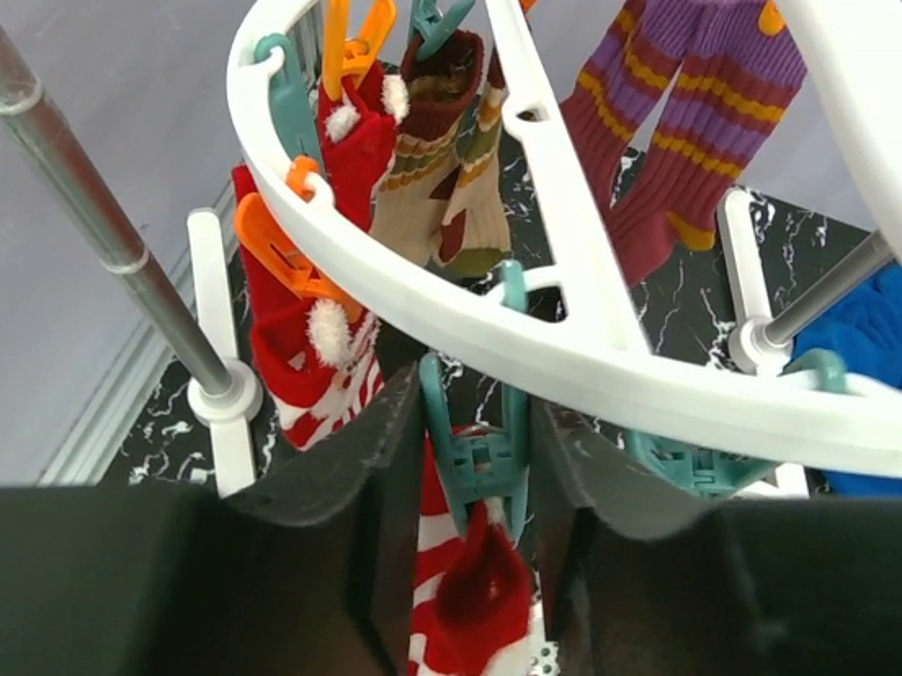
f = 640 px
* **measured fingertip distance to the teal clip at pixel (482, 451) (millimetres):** 15
